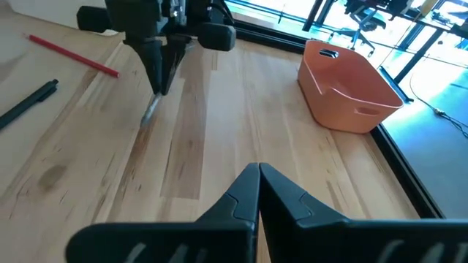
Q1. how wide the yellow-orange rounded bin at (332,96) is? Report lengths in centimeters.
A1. Around 21.2 centimeters, I'd say.

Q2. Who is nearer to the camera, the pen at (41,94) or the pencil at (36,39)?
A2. That's the pen.

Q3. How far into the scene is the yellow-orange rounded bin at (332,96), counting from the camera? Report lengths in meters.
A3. Depth: 0.381 meters.

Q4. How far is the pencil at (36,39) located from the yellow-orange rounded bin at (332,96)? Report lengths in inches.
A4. 19.0 inches

